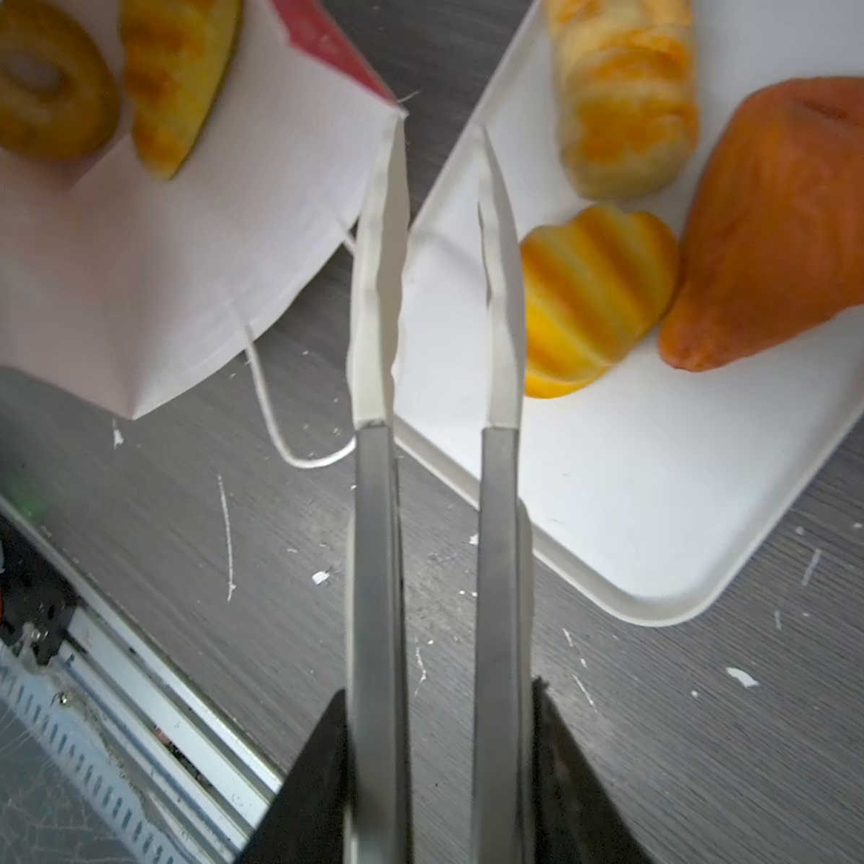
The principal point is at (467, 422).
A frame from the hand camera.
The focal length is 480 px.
**Give the coordinates of the yellow croissant relative to where the fingertips meet when the gripper is closed, in mm, camera axes x right, y down, z forward.**
(-149, -238, 173)

**vector from the fingertips to the brown triangular pastry, camera axes (x right, y down, z forward), in mm?**
(146, -124, 80)

**Suppose the camera sits at the origin with axes x right, y down, z forward. Where, in mm, is the braided loaf?**
(74, -130, 198)

